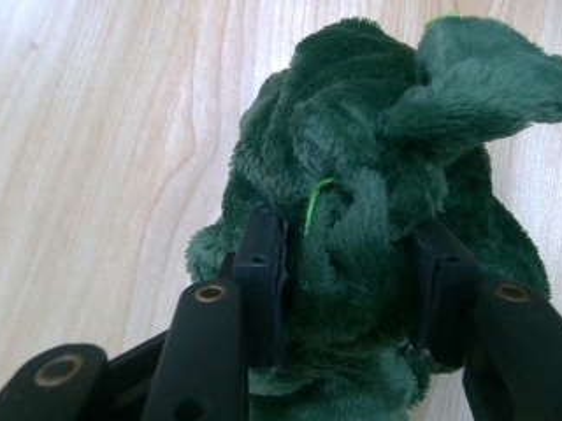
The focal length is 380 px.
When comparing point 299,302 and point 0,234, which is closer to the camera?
point 299,302

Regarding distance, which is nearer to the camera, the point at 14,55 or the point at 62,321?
the point at 62,321

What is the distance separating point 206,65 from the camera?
189 millimetres

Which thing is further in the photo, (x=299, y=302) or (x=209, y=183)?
(x=209, y=183)

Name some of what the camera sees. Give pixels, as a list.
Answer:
- plush toy (366, 158)

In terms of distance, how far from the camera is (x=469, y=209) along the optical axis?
0.296 ft

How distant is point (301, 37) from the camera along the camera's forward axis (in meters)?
0.186

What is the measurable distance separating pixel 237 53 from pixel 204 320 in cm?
15.7

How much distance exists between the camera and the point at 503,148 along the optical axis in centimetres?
16.9

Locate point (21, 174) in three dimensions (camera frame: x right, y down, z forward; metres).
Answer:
(-0.125, -0.017, 0.190)

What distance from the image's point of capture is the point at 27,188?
0.188 metres

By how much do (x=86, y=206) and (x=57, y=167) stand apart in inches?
0.99

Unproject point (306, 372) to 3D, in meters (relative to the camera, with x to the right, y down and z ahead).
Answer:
(0.006, 0.037, 0.086)

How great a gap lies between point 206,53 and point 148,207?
81mm

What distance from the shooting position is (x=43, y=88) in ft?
0.639

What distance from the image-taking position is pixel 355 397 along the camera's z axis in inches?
3.46

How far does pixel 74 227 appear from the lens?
0.602ft
